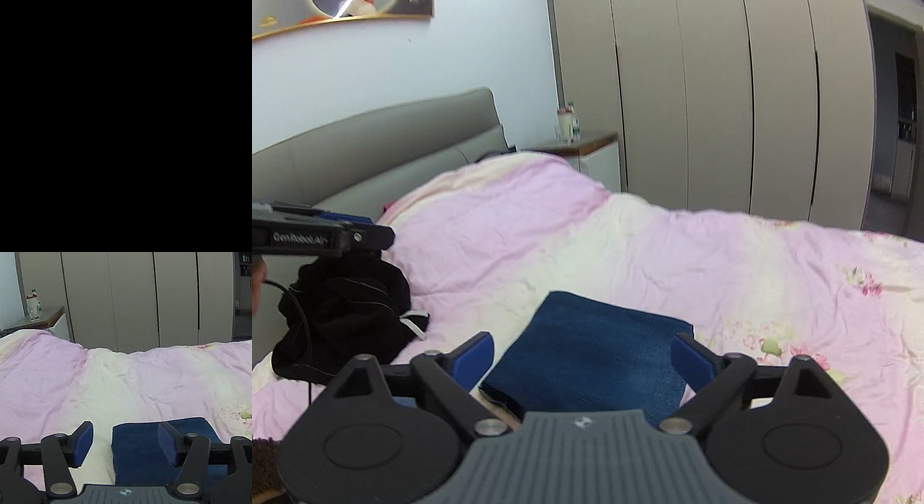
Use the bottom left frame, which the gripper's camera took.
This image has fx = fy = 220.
Q: Quick one: depth of pixel <202, 463>? (in cm)
A: 7.6
Q: Quick one: depth of pixel <152, 376>? (in cm)
A: 84.0
Q: Quick one: depth of the tall wardrobe doors located at <124, 268>? (in cm)
A: 185.2
Q: Quick one: depth of pixel <8, 352>? (in cm)
A: 84.0
Q: Quick one: depth of pixel <224, 389>? (in cm)
A: 71.6
Q: Quick one: depth of pixel <132, 357>? (in cm)
A: 100.5
Q: Please tell me the depth of pixel <158, 256> as seen from the camera. (in cm)
A: 181.2
Q: What distance separates pixel <158, 256> from the tall wardrobe doors located at <124, 268>? (in cm)
A: 34.5
